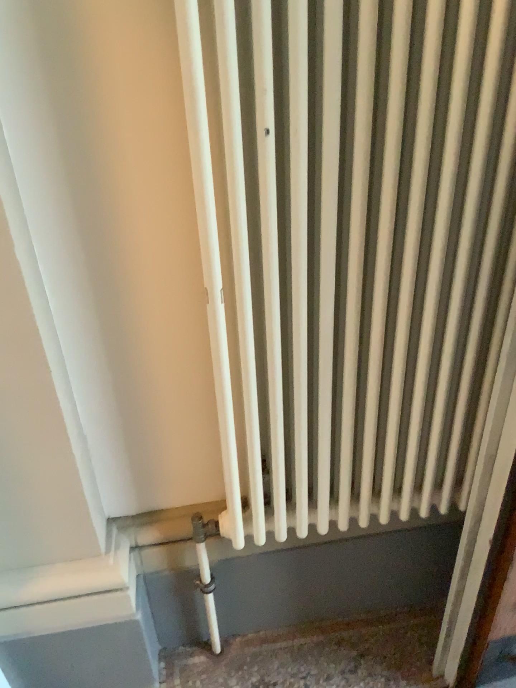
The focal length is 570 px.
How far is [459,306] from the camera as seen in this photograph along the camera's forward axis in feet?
3.30

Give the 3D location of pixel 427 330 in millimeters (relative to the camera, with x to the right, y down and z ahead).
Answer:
(303, -11, 1014)

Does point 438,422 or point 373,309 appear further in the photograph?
point 438,422

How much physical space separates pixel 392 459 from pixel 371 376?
0.21 metres

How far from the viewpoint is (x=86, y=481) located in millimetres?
1103

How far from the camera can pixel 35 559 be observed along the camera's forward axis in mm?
1155

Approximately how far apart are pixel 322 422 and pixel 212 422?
0.81 feet

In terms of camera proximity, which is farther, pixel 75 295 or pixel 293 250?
pixel 75 295

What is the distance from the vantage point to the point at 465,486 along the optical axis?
1097 mm

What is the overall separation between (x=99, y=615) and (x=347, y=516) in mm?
563

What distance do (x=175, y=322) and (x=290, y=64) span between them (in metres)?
0.49

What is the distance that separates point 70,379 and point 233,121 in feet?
1.81

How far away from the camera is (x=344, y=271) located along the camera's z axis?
3.14 feet

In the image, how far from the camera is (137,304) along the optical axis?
3.37 feet

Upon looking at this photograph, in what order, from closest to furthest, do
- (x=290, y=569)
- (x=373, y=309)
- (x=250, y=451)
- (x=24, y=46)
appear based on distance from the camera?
(x=24, y=46) < (x=373, y=309) < (x=250, y=451) < (x=290, y=569)

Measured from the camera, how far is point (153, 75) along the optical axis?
0.84m

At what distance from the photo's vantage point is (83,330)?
3.40 ft

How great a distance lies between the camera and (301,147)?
80 centimetres

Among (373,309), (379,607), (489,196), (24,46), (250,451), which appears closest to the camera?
(24,46)

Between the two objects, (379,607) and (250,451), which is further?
(379,607)

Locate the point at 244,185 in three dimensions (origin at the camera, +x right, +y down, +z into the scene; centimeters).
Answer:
(-2, -22, 84)

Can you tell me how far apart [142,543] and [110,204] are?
75 centimetres

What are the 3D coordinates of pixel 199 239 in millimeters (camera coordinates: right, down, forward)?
(-94, -159, 929)
